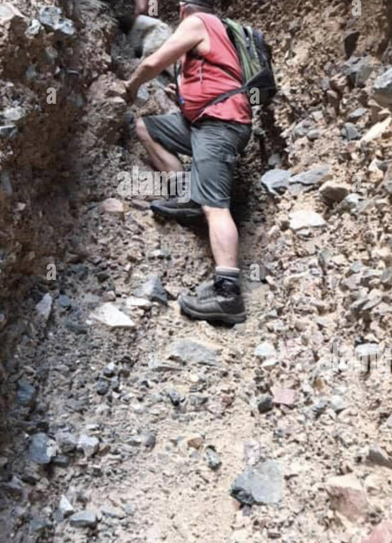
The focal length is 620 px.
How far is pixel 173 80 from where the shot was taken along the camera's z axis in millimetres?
4218

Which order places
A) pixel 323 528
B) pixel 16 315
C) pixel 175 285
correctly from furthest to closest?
pixel 175 285, pixel 16 315, pixel 323 528

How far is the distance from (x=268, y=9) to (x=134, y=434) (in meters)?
2.90

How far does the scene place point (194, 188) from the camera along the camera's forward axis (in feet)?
11.3

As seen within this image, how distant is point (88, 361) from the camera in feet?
9.29

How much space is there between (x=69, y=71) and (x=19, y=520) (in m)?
2.17

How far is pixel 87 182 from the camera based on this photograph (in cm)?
339

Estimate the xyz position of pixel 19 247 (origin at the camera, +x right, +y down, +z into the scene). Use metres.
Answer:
(-0.79, -0.11, 2.75)

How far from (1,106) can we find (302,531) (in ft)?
6.70

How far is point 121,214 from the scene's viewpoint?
340 cm

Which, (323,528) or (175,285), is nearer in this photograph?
(323,528)

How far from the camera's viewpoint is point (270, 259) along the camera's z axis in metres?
3.40

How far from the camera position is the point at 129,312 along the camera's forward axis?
309 centimetres

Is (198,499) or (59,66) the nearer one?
(198,499)

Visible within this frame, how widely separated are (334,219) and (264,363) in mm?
761

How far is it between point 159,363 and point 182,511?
2.29 ft

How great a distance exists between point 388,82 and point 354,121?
1091mm

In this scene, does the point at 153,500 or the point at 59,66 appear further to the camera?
the point at 59,66

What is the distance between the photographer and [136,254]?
10.9ft

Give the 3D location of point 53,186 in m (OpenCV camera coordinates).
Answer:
(-0.74, -0.44, 3.19)

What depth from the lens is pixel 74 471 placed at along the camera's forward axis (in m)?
2.50

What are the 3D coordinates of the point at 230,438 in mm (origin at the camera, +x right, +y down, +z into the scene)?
(143, 698, 2722)

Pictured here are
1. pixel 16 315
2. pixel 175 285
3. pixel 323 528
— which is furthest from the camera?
pixel 175 285
